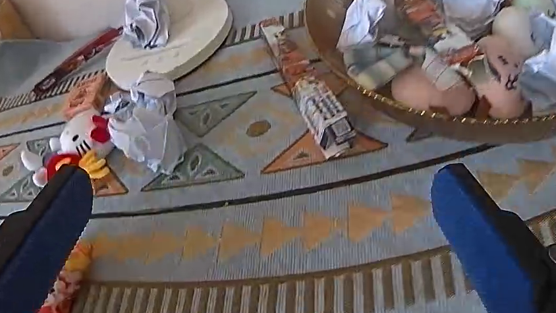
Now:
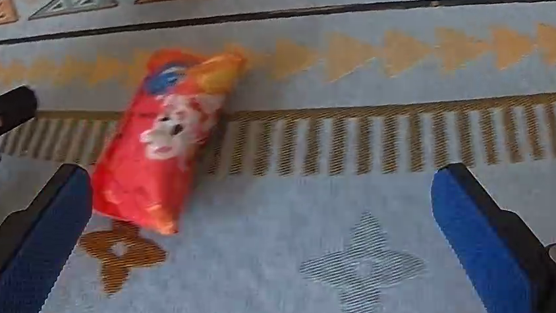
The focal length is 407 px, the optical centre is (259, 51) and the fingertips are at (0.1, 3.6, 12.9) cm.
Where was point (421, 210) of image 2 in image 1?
out of view
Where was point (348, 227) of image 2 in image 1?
out of view
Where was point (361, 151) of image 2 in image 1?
[155, 311]
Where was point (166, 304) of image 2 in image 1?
out of view
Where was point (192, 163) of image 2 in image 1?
[61, 310]
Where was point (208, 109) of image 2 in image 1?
[70, 280]
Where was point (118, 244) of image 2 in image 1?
out of view
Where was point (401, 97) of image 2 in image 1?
[186, 276]
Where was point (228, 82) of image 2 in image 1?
[82, 265]
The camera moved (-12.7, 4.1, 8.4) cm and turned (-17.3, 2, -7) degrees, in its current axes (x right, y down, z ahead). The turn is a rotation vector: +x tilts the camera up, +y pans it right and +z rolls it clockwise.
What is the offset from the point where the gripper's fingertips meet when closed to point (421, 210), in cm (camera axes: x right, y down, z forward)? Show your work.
Same point in image 1: out of view, so can't triangulate
Depth ≈ 13.5 cm
Right of the camera ≈ 6.1 cm
Down from the camera ≈ 5.9 cm
From the fingertips = (right, down, depth) − fingertips = (6.1, 5.9, 13.5) − (0.1, 3.6, 12.9) = (6.0, 2.3, 0.6) cm
If I closed now, would that point be between the fingertips? no
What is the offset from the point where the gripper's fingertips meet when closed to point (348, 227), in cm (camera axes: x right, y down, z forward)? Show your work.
Same point in image 1: out of view, so can't triangulate
Depth ≈ 13.9 cm
Right of the camera ≈ 3.3 cm
Down from the camera ≈ 6.6 cm
From the fingertips = (right, down, depth) − fingertips = (3.3, 6.6, 13.9) − (0.1, 3.6, 12.9) = (3.2, 3.0, 1.0) cm
If I closed now, would that point be between the fingertips? no
